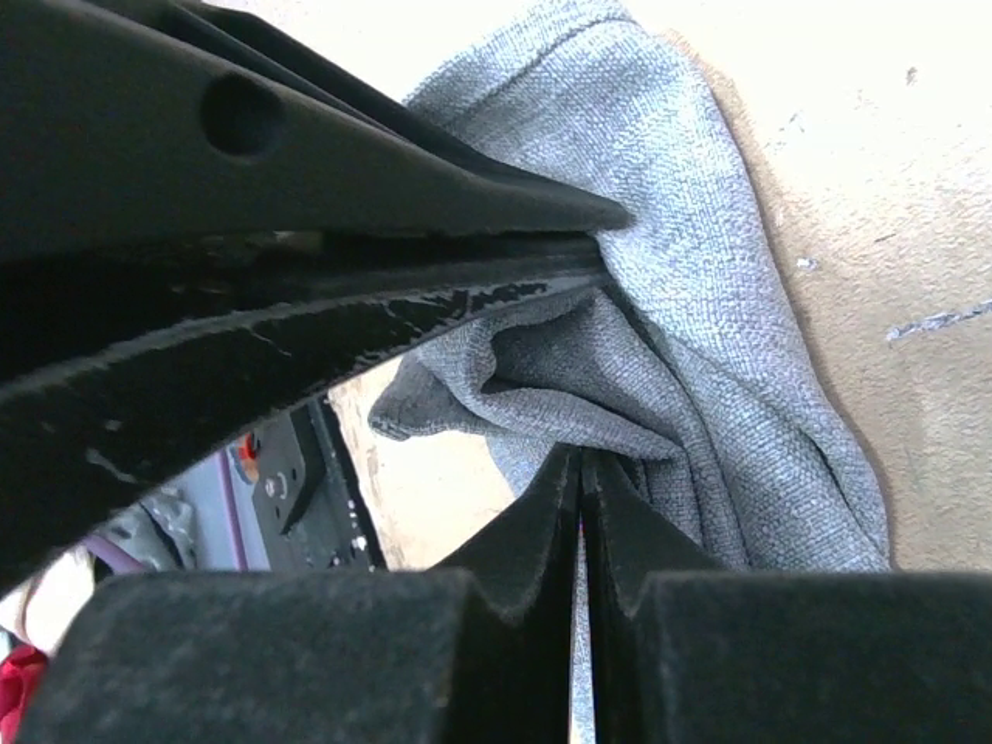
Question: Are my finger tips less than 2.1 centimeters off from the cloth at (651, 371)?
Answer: No

